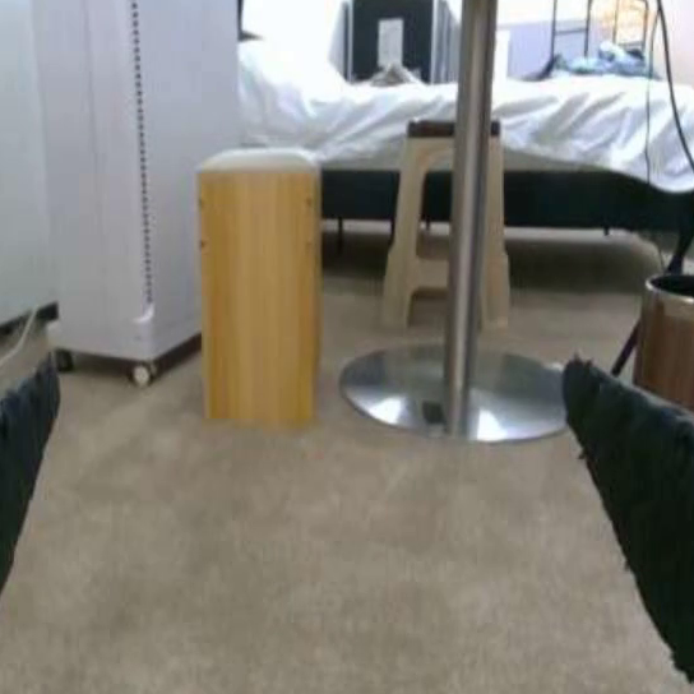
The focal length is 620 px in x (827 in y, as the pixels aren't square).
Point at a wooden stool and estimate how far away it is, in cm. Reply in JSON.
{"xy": [260, 194], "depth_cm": 122.0}
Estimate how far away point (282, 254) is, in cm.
123.6
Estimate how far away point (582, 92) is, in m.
2.096
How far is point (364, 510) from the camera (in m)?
1.011
